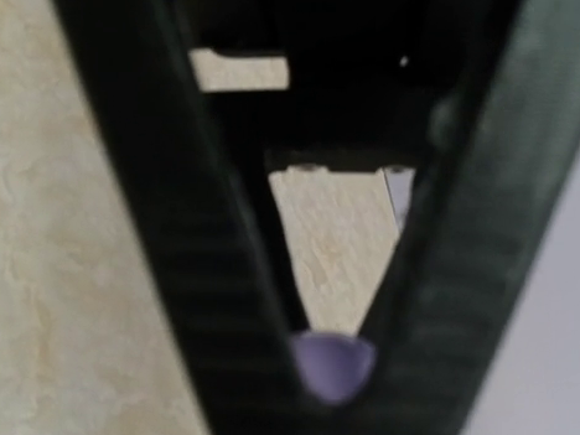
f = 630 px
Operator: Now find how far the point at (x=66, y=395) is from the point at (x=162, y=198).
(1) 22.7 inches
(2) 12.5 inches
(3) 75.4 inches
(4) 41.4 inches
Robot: (2)
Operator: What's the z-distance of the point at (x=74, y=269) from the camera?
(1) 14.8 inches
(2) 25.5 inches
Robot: (1)
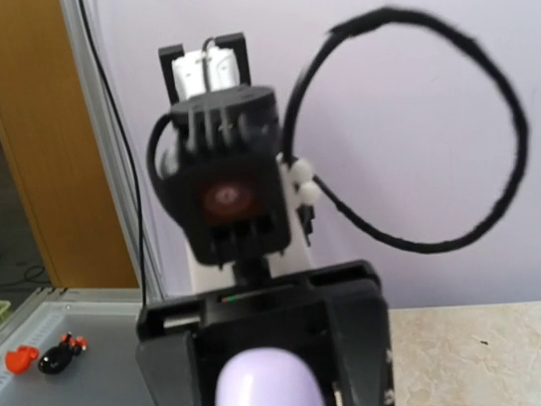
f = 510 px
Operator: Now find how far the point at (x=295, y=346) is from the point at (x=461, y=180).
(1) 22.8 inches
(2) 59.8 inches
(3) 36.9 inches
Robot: (1)
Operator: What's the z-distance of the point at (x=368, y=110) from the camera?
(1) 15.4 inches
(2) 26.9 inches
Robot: (2)
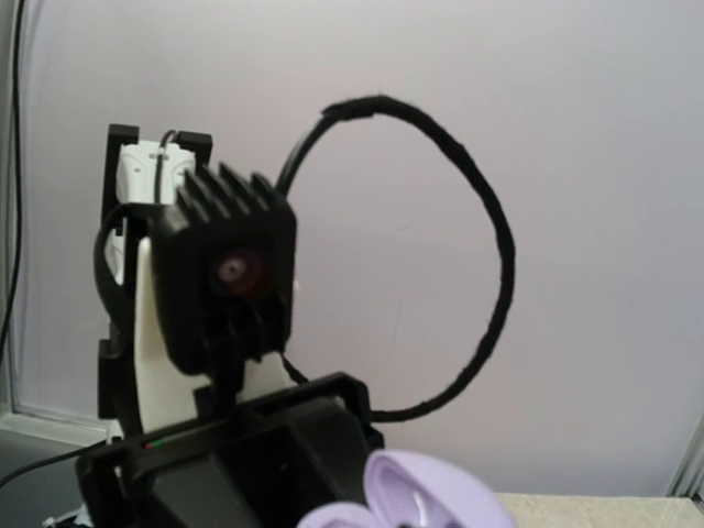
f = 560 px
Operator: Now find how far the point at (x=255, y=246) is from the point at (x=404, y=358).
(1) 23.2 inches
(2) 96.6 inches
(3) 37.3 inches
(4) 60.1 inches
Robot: (1)
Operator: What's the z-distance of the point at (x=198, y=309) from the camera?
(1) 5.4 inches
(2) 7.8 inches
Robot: (1)
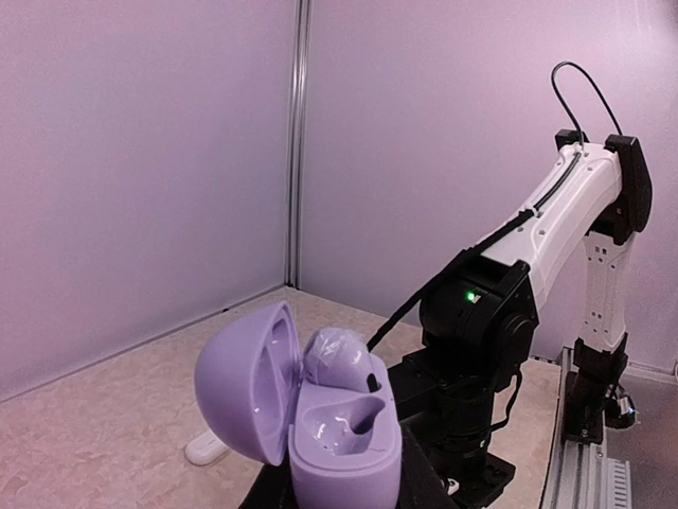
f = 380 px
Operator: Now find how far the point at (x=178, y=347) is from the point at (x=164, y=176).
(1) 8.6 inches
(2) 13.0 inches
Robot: (2)
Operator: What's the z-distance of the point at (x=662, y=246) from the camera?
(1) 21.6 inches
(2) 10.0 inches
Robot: (1)
